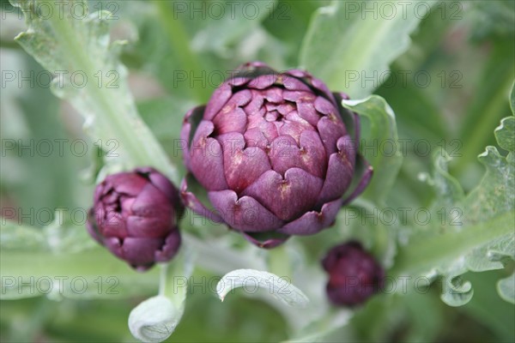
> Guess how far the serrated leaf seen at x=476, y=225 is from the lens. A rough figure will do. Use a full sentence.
The camera's distance to the serrated leaf seen at x=476, y=225 comes out to 58 centimeters.
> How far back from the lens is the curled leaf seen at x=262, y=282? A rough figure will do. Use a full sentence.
The curled leaf seen at x=262, y=282 lies at roughly 51 centimeters from the camera.
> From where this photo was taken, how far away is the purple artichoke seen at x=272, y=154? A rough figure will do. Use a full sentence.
The camera depth at the purple artichoke seen at x=272, y=154 is 50 centimeters.
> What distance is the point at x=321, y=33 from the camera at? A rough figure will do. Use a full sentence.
Measured from the camera, the point at x=321, y=33 is 61 centimeters away.
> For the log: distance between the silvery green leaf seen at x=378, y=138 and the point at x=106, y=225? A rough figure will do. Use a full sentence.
A straight line from the silvery green leaf seen at x=378, y=138 to the point at x=106, y=225 would be 15 centimeters long.
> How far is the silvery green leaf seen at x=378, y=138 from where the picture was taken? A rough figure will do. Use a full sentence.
Along the camera's viewing axis, the silvery green leaf seen at x=378, y=138 is 58 centimeters out.
